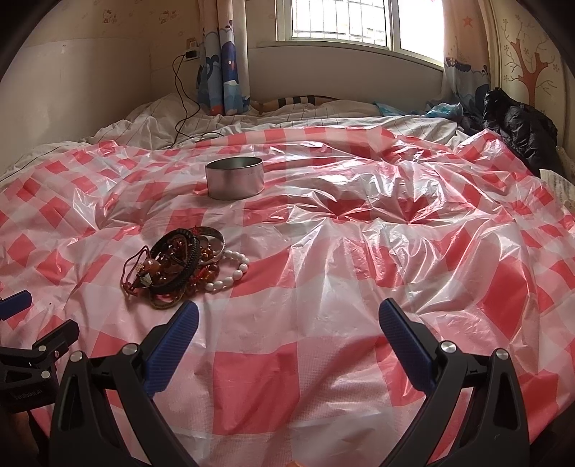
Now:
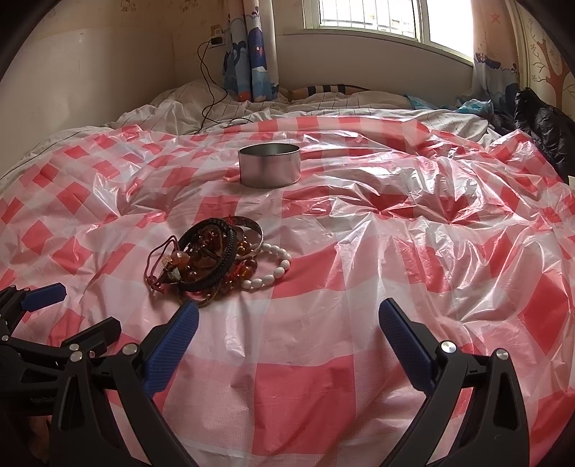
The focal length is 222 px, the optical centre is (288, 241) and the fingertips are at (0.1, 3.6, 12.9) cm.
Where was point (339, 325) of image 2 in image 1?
[288, 317]
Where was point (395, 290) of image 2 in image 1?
[341, 285]
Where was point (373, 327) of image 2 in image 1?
[316, 317]
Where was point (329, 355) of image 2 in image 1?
[278, 344]
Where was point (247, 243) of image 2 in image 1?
[211, 250]
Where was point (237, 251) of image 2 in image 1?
[201, 257]
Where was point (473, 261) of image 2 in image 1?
[429, 256]
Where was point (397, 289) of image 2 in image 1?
[343, 284]
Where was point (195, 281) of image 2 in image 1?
[164, 284]
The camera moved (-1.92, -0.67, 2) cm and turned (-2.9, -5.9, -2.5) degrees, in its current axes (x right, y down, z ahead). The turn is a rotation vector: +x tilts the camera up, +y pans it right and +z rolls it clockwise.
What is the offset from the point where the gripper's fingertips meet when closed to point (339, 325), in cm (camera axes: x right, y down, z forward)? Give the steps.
In image 1: (288, 317)
Lens distortion: too large to triangulate
Depth by eye ≈ 12.7 cm
Right of the camera ≈ 3.1 cm
Down from the camera ≈ 5.2 cm
Offset = (right, down, depth) - fingertips = (3.1, 5.2, 12.7) - (0.1, 3.6, 12.9) = (3.0, 1.6, -0.2) cm
Between the fingers? maybe
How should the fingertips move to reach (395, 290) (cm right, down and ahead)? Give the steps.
In image 1: (341, 285)
Lens distortion: too large to triangulate
Depth by eye ≈ 14.2 cm
Right of the camera ≈ 7.6 cm
Down from the camera ≈ 3.5 cm
Offset = (right, down, depth) - fingertips = (7.6, 3.5, 14.2) - (0.1, 3.6, 12.9) = (7.5, -0.1, 1.3) cm
Between the fingers? no
